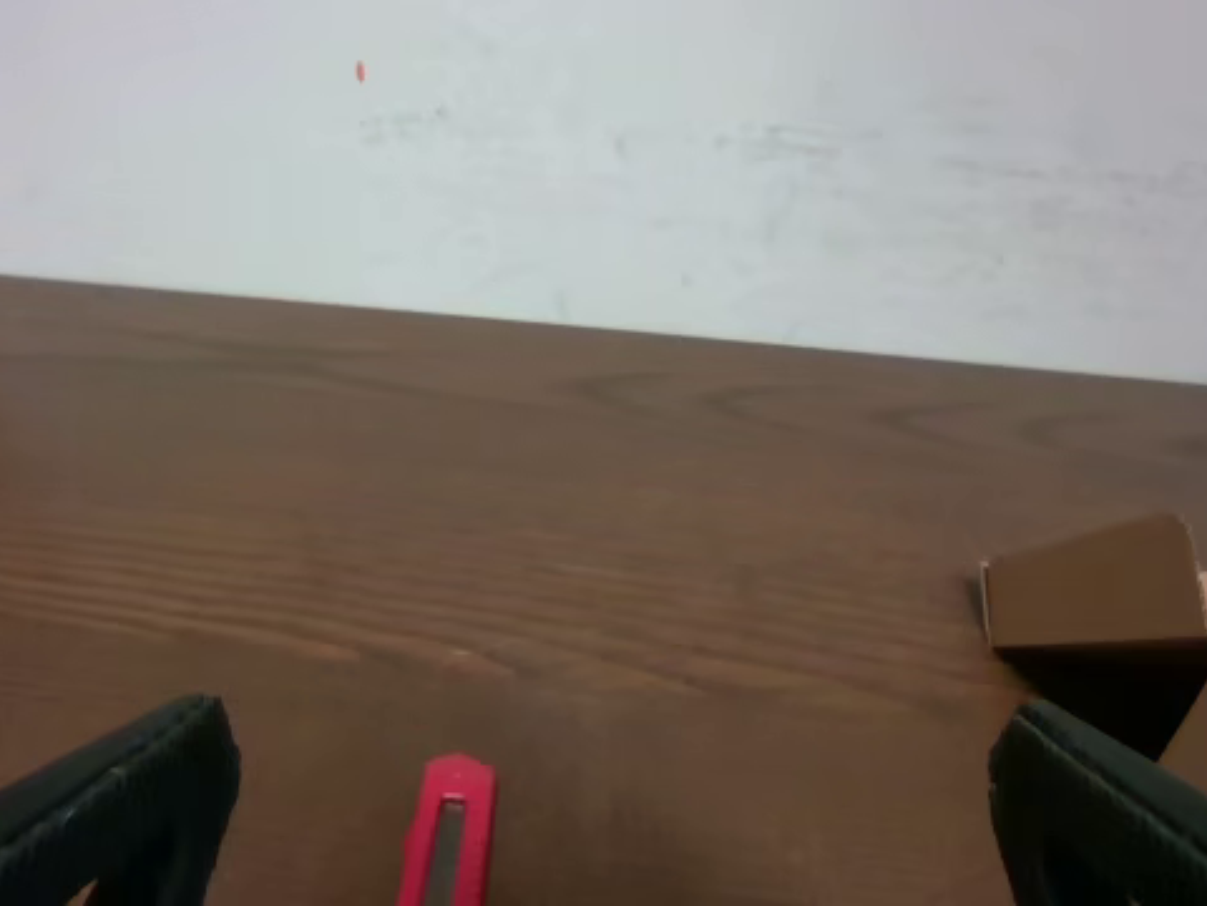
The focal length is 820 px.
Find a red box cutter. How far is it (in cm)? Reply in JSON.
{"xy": [446, 841], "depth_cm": 25.7}
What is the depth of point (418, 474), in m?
0.437
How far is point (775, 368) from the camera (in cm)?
57.6
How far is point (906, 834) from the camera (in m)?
0.274
